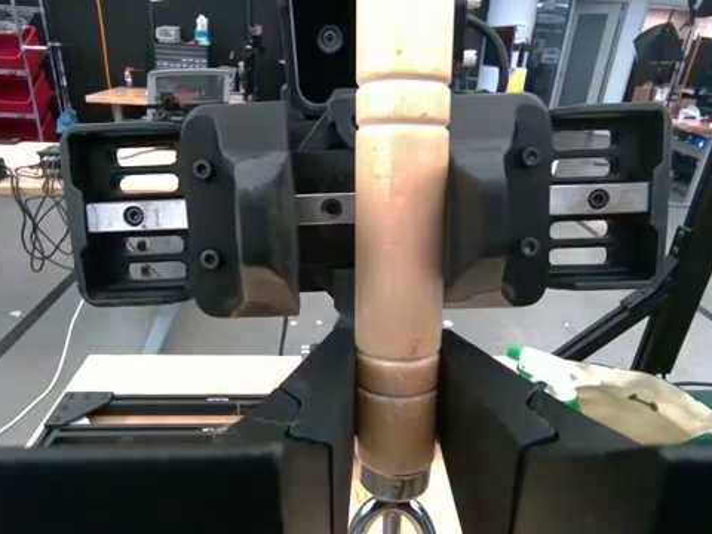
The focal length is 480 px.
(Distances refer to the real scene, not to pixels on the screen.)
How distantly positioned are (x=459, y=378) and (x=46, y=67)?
478.9 centimetres

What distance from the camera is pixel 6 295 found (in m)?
2.46

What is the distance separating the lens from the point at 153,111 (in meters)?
2.27

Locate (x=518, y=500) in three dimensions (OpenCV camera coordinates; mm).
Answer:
(20, 29, 60)

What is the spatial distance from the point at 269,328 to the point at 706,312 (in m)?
2.54

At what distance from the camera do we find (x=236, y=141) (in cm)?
12.1

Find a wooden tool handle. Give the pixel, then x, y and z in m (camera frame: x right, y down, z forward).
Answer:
[399, 267], at (0.008, 0.000, 0.086)

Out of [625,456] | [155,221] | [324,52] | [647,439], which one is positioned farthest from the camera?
[647,439]

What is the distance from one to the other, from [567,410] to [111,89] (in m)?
4.57

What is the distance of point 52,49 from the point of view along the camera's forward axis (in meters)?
3.78

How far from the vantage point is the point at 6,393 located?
1823mm

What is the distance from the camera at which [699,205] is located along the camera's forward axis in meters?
0.51

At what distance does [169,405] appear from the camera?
24.24 inches

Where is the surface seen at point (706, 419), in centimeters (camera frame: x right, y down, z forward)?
(34.0, 14.7, 46.3)

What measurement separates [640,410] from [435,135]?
1.843 ft

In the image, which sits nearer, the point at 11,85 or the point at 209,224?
the point at 209,224

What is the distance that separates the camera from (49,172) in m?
1.73

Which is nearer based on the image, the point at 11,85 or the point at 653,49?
the point at 11,85
